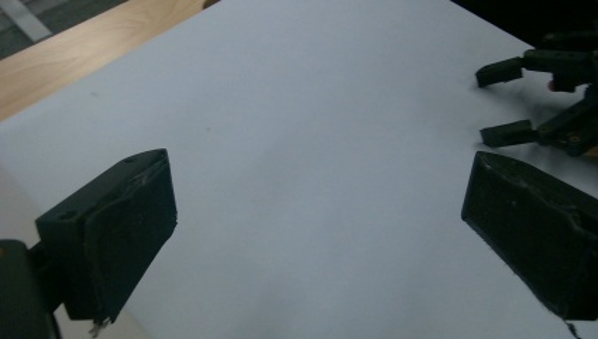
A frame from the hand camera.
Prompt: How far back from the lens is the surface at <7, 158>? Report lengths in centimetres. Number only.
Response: 25.2

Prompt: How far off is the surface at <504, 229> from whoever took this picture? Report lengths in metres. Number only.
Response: 0.078

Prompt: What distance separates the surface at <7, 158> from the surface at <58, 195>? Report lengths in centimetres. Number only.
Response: 6.0

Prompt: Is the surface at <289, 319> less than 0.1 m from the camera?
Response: no

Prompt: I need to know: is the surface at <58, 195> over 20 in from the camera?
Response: no

